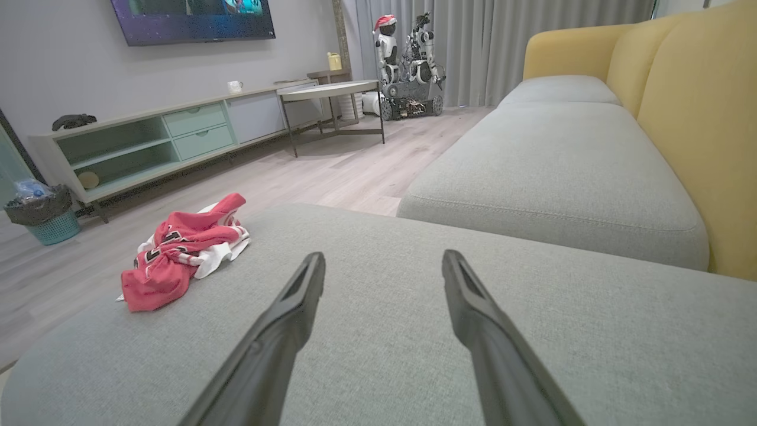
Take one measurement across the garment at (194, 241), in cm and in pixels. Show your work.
Actual span ≈ 19.7 cm
Edge pixels: (123, 291), (234, 213)
Span in pixels = √((234 − 123)² + (291 − 213)²) = 136 px
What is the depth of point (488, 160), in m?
0.697
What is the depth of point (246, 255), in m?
0.436
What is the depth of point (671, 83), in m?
0.819
